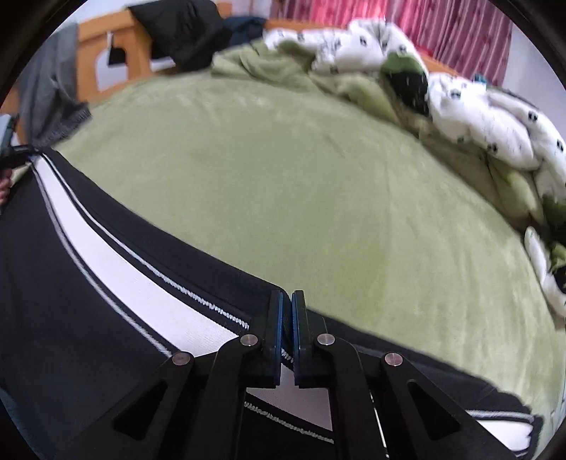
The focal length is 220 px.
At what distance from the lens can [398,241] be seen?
0.220 meters

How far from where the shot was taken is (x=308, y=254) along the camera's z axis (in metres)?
0.196

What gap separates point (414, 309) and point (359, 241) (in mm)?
88

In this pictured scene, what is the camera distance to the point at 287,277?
179mm

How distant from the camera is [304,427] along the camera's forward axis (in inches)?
3.87

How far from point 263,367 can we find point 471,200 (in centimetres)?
46.7

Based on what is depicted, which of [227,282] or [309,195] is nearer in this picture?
[227,282]

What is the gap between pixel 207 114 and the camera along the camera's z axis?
0.365 m

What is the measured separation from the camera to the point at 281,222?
21.4 centimetres

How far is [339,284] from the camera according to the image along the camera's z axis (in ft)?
0.595

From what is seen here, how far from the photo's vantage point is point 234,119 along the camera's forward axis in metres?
0.355

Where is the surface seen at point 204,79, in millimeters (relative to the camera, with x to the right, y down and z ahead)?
(-301, -586, 587)

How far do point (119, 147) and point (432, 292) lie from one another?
20.38 inches

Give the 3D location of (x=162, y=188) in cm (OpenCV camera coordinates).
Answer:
(-15.0, -6.3, 22.5)

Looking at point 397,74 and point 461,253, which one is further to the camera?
point 397,74

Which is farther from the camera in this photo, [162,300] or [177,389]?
[162,300]
